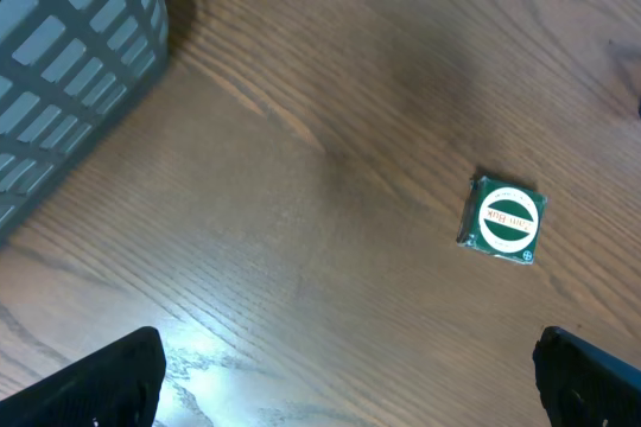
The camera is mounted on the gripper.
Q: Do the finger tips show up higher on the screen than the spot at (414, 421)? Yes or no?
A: Yes.
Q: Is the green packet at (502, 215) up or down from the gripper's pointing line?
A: Down.
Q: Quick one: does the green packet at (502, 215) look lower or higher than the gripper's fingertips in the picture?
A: Higher.
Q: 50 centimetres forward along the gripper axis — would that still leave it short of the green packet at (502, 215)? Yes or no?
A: No.
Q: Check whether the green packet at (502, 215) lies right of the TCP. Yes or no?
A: Yes.
